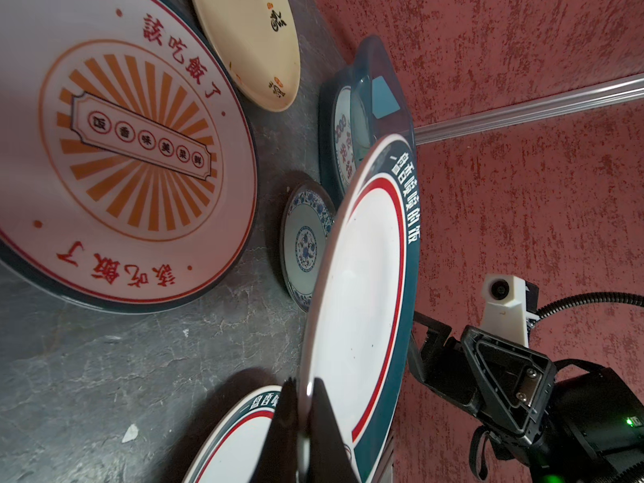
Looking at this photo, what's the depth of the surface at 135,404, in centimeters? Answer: 15.8 centimeters
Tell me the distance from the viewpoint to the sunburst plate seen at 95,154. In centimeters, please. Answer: 13.9 centimeters
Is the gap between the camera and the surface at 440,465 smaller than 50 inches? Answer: yes
